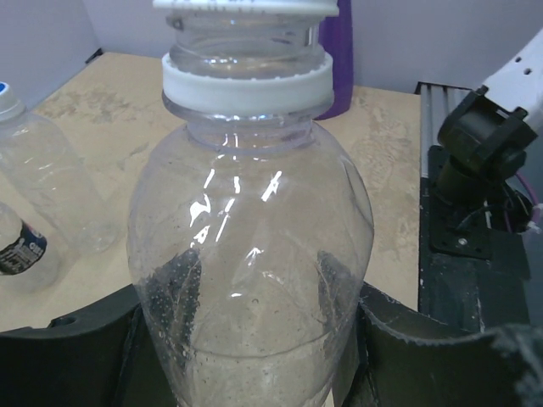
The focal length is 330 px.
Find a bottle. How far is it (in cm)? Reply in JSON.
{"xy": [40, 163], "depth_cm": 30.8}
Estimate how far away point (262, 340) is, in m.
0.065
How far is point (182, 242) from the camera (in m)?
0.063
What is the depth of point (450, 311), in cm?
35.7
